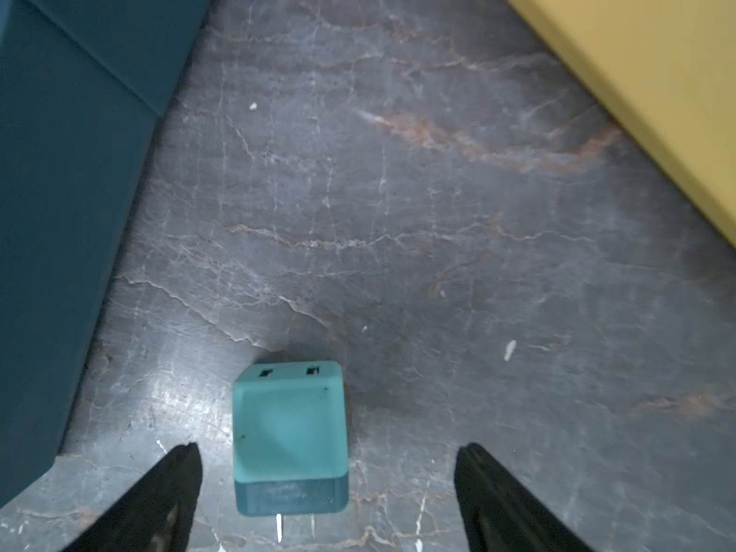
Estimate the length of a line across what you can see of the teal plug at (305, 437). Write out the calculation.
True size ≈ 4.0 cm
Edges: (232, 441), (347, 436)
Size in the image = sqrt((347 - 232)^2 + (441 - 436)^2) = 115 px
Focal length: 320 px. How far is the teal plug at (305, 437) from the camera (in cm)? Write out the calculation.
Distance = focal length * true size / size in the image = 320 * 4.0 / 115 = 11.1 cm
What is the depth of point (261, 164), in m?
0.131
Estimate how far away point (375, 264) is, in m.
0.133
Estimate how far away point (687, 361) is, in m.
0.136
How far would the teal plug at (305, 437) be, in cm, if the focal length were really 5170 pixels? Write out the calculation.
Distance = focal length * true size / size in the image = 5170 * 4.0 / 115 = 179.8 cm
